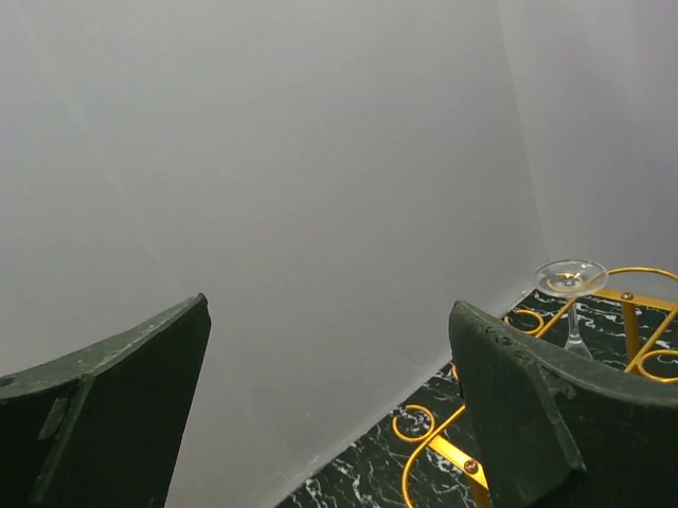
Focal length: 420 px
Tell me how far into the scene pixel [226, 410] sits, measured from the camera. Measure in centimetres. Return JSON.
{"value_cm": 69.5}

Can you estimate how far pixel [227, 492] is from pixel [226, 179] in centimetres? Return JSON.
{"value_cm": 53.1}

what is distance between pixel [226, 410] and pixel [231, 419]
Measure in centimetres. Return JSON.
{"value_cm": 2.1}

In terms of distance from the camera, does pixel [226, 179] exceed pixel [377, 110]? Return JSON.
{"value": false}

